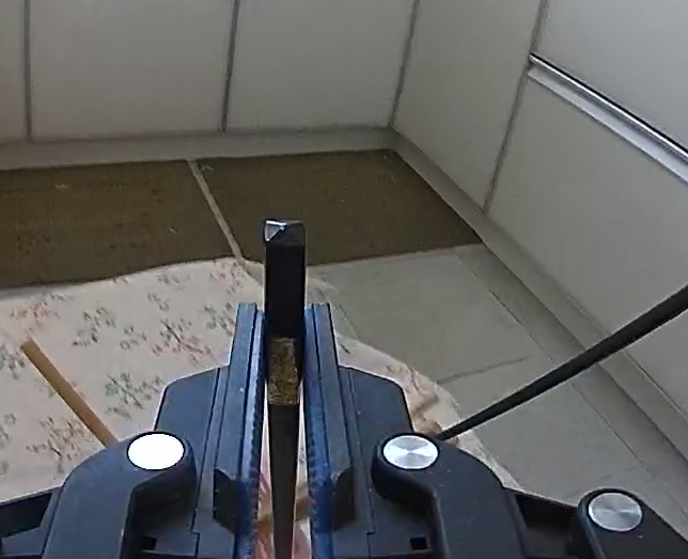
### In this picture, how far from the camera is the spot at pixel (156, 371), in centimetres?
55.3 cm from the camera.

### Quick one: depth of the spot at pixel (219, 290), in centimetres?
64.6 cm.

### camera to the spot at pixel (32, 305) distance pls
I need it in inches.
It's roughly 22.4 in from the lens.

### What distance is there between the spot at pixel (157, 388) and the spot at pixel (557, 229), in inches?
~29.8 in

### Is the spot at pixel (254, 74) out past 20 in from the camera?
yes

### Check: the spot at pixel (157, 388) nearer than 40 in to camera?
yes

